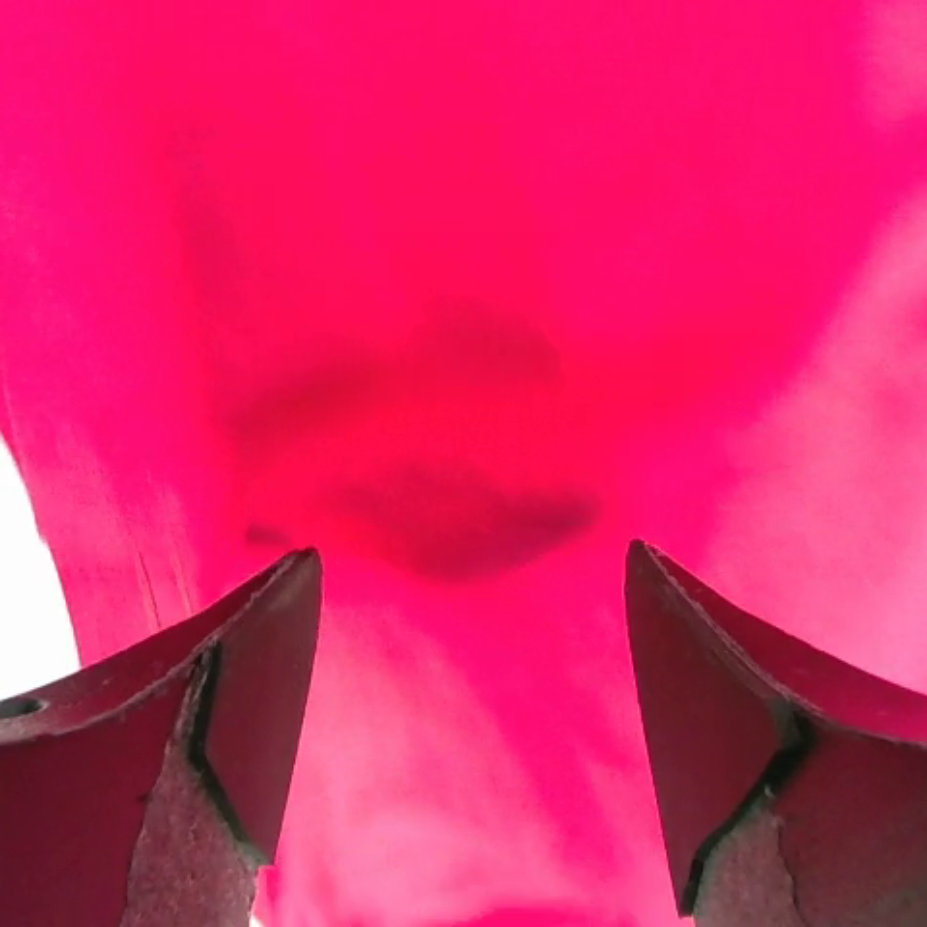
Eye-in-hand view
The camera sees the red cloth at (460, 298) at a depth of 0.141 metres.
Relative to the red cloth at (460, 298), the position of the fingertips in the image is lower.
